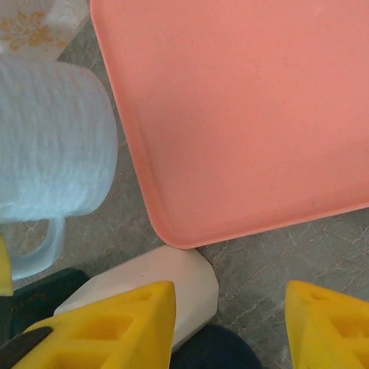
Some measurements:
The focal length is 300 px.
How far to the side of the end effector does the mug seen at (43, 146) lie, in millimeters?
left: 96
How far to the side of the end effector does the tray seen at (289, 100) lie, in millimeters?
right: 42
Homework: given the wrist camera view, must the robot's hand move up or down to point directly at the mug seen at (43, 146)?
up
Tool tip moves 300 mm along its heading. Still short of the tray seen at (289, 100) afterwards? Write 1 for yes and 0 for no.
0
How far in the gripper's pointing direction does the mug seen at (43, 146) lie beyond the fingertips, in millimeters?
77
